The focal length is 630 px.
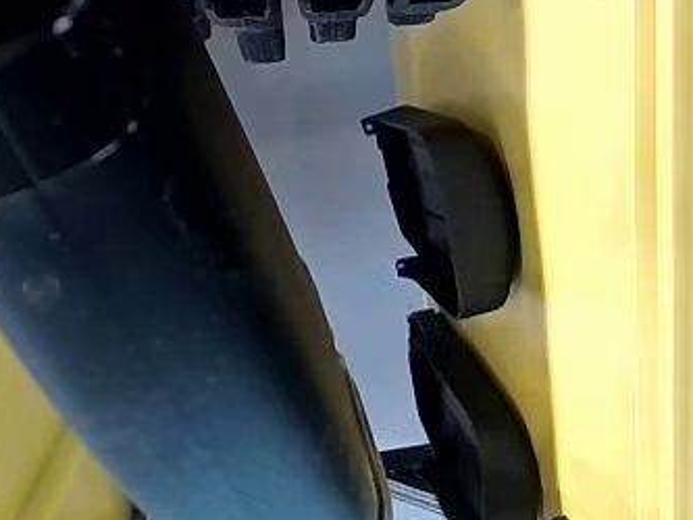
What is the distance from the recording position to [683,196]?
0.748 ft

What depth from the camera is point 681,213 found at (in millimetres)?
229

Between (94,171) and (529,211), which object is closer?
(94,171)

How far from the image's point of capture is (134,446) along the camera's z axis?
0.239 feet

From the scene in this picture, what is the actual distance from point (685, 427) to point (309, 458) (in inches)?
8.85

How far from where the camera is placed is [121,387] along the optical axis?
0.220 feet

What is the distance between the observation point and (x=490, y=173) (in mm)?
388

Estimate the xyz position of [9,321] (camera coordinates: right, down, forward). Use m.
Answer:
(-0.034, 0.006, 0.061)

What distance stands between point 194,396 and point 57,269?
0.022 m

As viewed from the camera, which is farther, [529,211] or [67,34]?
[529,211]

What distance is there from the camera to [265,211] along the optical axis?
71 millimetres

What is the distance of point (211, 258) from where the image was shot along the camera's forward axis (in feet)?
0.206

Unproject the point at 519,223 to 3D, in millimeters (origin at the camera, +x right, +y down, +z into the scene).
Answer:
(101, -22, 387)

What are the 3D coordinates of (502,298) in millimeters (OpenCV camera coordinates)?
(98, 24, 416)

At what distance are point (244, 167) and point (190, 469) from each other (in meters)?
0.037

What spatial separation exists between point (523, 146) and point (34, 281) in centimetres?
31.6

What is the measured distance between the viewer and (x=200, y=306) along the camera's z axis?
0.212ft

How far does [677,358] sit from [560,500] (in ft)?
0.641

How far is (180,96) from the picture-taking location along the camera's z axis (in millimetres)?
58
